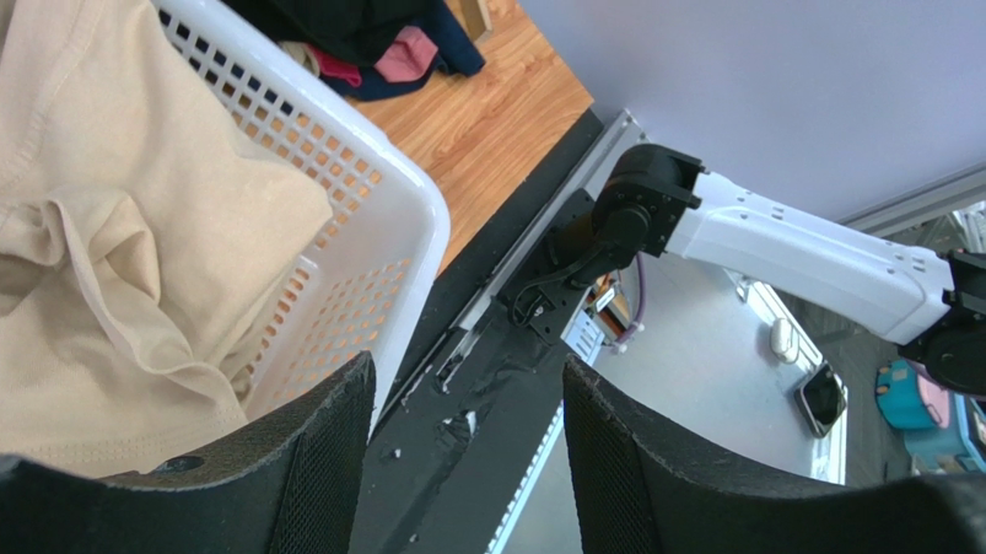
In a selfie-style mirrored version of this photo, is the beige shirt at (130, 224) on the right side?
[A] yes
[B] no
[A]
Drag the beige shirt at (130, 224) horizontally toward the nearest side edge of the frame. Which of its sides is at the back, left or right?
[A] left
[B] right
[B]
